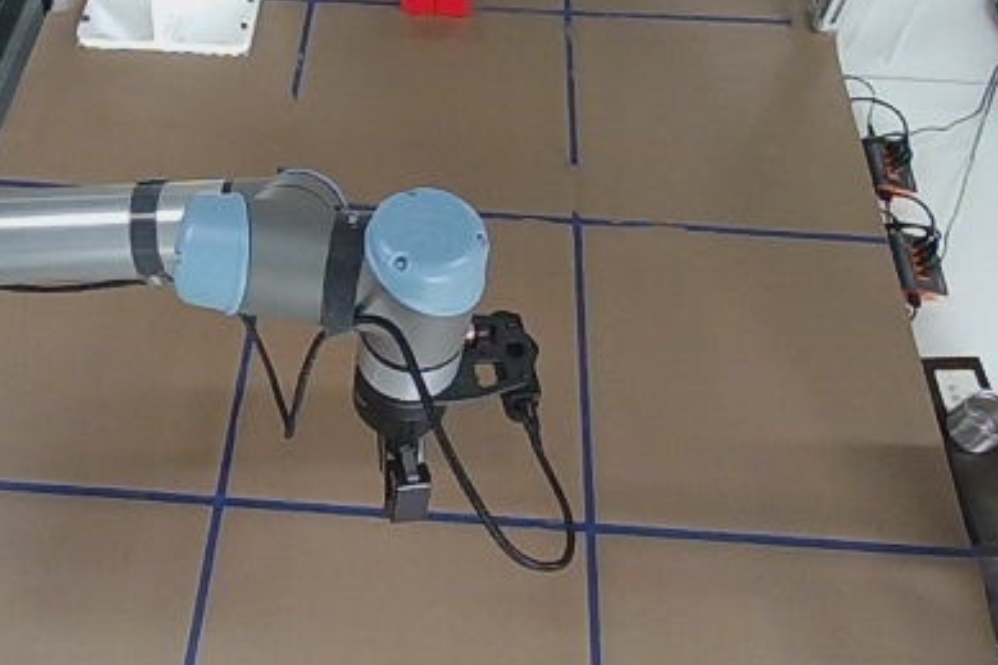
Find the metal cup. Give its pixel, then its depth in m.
(978, 422), 1.086 m
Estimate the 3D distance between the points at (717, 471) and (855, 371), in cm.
22.4
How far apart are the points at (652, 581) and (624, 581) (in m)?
0.030
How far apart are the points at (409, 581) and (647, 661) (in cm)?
24.6
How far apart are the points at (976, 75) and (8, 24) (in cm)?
232.0
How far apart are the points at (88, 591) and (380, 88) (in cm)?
76.0
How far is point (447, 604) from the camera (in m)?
0.960
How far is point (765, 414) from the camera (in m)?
1.085
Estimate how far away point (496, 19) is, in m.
1.458
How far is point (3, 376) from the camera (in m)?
1.110
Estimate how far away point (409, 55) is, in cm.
141.0
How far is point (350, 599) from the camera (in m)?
0.961
